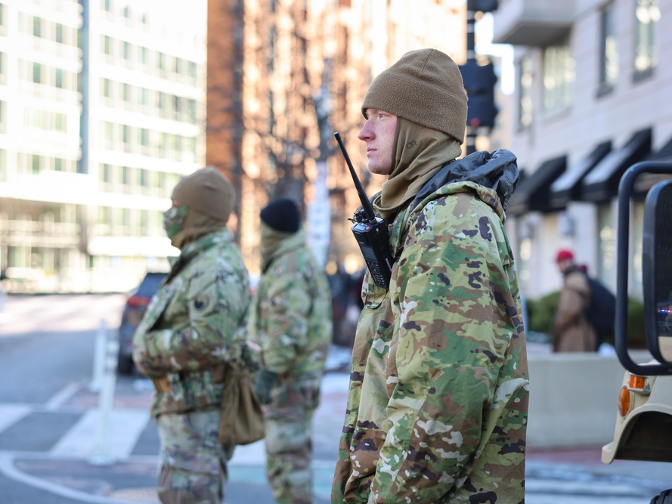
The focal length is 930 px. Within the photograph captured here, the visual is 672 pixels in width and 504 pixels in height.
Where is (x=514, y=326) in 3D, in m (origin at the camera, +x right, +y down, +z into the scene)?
(0.46, 0.19, 2.42)

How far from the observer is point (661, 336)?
211 centimetres

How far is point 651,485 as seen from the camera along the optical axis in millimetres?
7708

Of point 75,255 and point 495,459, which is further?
point 75,255

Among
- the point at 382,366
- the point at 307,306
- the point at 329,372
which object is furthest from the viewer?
the point at 329,372

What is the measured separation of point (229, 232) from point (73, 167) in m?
68.9

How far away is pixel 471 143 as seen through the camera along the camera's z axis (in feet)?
29.2

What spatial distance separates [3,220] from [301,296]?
6346 cm

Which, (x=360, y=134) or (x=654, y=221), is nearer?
(x=654, y=221)

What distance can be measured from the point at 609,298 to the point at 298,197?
366 inches

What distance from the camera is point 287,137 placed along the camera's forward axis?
68.9ft

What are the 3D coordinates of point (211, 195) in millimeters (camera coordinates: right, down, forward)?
(-668, -304, 4985)

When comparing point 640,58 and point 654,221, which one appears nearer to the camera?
point 654,221

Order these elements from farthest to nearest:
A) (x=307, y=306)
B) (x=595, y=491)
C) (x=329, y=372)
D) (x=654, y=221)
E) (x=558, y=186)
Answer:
1. (x=558, y=186)
2. (x=329, y=372)
3. (x=595, y=491)
4. (x=307, y=306)
5. (x=654, y=221)

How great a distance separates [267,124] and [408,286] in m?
20.7

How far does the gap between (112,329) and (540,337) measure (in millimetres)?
13481

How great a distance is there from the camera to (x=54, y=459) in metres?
8.71

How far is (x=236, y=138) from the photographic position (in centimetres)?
2144

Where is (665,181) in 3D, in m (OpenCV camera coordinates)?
(0.75, -0.16, 2.10)

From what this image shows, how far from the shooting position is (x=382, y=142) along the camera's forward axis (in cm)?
270

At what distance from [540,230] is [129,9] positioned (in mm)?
58120

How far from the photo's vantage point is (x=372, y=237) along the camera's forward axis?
259cm

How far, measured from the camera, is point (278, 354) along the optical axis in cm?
583
